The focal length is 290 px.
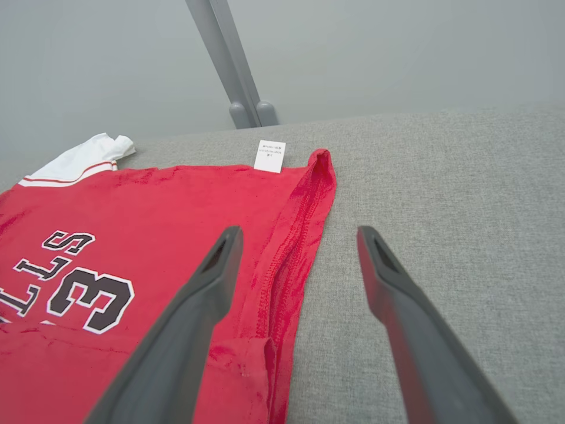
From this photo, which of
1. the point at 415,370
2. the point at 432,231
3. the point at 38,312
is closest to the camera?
the point at 415,370

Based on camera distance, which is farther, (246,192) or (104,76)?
(104,76)

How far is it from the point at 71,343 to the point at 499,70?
2.334 ft

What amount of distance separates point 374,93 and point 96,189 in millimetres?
515

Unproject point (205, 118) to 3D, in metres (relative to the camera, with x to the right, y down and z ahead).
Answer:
(-0.190, -0.230, 0.722)

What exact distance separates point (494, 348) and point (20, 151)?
128.9cm

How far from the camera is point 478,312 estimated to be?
0.171 meters

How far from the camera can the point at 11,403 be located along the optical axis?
0.636 feet

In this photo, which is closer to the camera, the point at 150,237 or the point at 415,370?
the point at 415,370

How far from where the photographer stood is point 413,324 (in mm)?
72

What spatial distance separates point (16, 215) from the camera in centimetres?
33.9

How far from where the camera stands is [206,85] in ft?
2.130

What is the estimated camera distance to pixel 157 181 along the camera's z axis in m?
0.317

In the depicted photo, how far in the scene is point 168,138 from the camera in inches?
16.25

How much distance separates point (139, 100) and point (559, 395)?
840 mm

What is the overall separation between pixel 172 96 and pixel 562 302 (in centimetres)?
74.9

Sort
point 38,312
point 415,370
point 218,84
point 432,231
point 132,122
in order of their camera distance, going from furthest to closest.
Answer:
point 132,122
point 218,84
point 38,312
point 432,231
point 415,370

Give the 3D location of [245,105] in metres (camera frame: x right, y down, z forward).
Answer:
(-0.085, -0.245, 0.670)

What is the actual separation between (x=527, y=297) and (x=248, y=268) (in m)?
0.181

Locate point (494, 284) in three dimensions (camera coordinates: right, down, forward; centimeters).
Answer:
(13.4, 4.6, 17.9)

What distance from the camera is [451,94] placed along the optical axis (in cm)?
55.3

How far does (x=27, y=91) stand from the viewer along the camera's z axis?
74.7 centimetres
